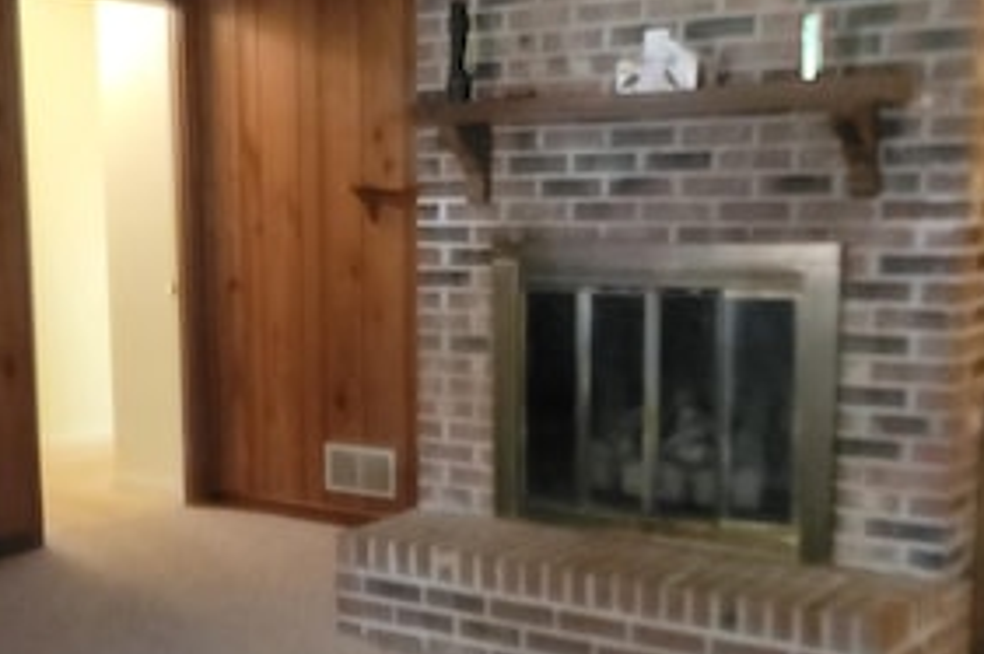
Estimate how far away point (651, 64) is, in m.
3.567
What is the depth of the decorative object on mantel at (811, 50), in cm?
327.9
